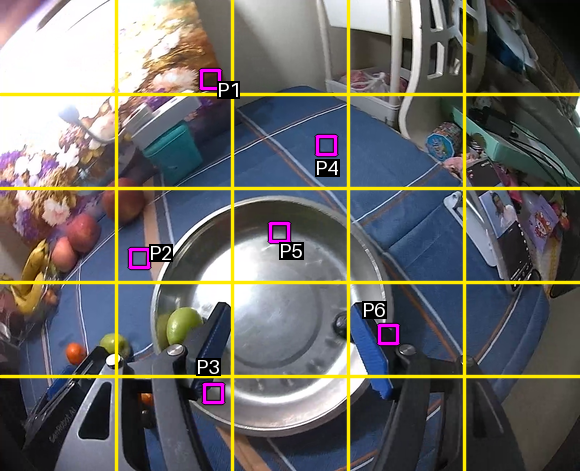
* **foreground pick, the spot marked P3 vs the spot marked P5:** spot marked P3
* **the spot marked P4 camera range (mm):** 311
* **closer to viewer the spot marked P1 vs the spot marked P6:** spot marked P6
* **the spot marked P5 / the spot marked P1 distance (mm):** 315
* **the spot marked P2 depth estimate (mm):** 264
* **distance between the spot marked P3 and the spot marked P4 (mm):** 352
